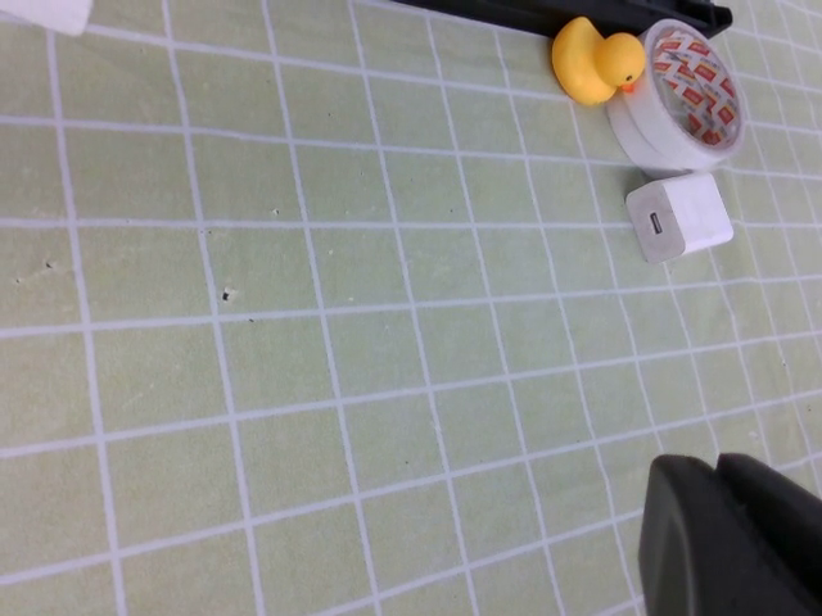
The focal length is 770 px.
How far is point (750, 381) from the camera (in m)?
0.487
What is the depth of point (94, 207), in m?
0.296
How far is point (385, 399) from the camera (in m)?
0.340
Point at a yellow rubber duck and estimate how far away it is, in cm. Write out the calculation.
Location: (595, 64)
Opposite edges: (552, 48), (635, 80)
Size in the image = √((635 - 552)² + (80 - 48)²) = 89 px
Actual size ≈ 5.1 cm
Depth = focal length × actual size / size in the image = 770 × 5.1 / 89 = 44.1 cm
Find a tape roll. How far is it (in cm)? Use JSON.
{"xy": [672, 118], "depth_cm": 45.7}
